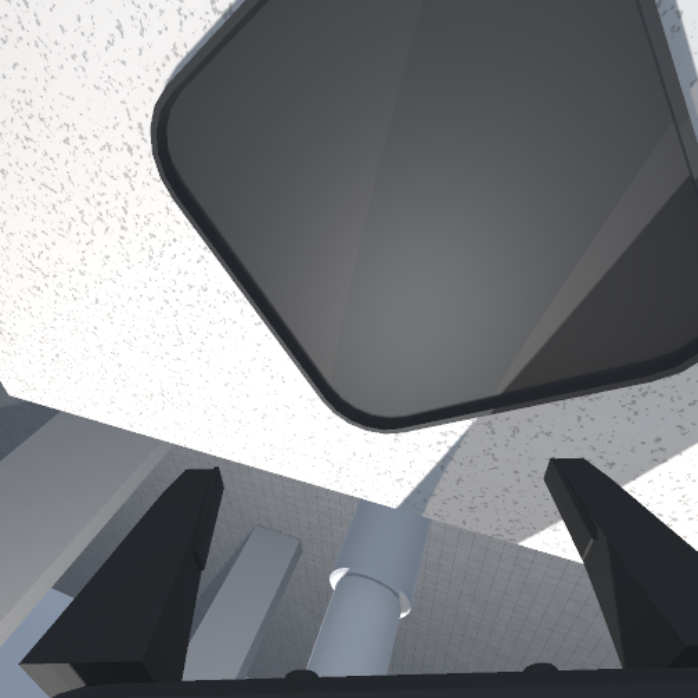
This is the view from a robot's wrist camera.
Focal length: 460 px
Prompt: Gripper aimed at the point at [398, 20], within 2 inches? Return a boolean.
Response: False

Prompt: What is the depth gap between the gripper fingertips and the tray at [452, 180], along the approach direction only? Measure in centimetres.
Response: Roughly 16.1 centimetres ahead of the tips.

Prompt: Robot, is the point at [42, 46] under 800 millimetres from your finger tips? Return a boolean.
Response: True

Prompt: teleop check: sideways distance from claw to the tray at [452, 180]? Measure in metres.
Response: That's 0.048 metres right.

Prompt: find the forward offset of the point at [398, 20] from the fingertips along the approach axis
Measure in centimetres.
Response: Estimated 17.0 centimetres.

